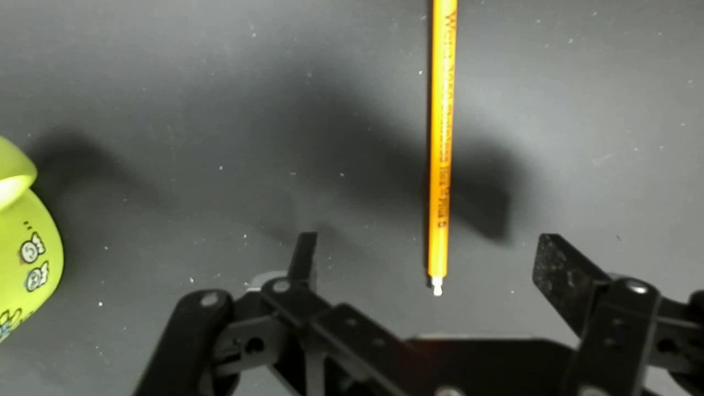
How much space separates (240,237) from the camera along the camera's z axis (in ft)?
0.58

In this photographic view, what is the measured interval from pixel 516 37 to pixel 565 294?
0.307 ft

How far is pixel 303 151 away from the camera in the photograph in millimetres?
163

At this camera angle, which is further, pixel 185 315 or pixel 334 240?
pixel 334 240

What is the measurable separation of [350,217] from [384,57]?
6.6cm

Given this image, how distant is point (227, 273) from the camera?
18.3cm

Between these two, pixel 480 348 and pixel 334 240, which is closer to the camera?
pixel 480 348

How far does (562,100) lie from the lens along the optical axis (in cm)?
15.8

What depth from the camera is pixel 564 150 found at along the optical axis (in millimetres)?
165

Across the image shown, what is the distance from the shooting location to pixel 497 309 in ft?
0.64

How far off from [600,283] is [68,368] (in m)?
0.24

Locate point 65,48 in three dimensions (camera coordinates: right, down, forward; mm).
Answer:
(-104, -55, 146)

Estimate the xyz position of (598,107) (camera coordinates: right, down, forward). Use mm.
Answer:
(96, -36, 159)

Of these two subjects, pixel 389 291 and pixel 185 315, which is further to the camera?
pixel 389 291

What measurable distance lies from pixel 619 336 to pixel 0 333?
19.8cm

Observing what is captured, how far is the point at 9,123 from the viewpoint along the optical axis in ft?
0.51

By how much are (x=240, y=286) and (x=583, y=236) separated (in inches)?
6.19

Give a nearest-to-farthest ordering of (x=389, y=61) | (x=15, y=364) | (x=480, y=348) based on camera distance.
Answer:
1. (x=480, y=348)
2. (x=389, y=61)
3. (x=15, y=364)

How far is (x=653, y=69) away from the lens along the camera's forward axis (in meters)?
0.15

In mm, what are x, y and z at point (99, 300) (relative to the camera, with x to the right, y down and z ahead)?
(-118, 46, 187)

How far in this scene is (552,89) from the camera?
0.16m

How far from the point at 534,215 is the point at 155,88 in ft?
0.53

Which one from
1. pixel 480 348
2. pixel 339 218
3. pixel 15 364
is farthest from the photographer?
pixel 15 364
